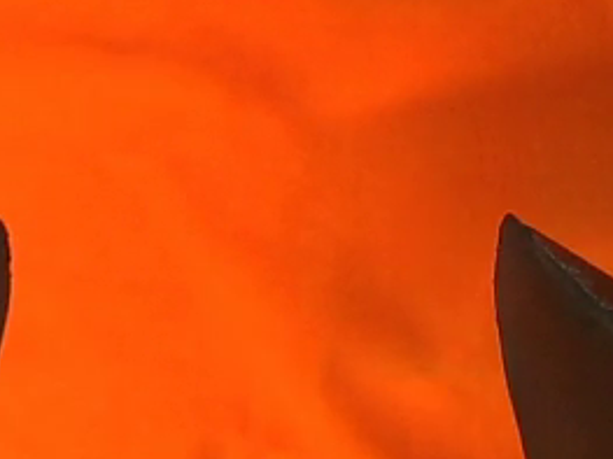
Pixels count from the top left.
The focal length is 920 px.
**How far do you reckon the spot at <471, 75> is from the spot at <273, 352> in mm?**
about 90 mm

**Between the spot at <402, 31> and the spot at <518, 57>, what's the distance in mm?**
about 27 mm

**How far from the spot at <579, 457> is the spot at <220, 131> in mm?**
about 140 mm

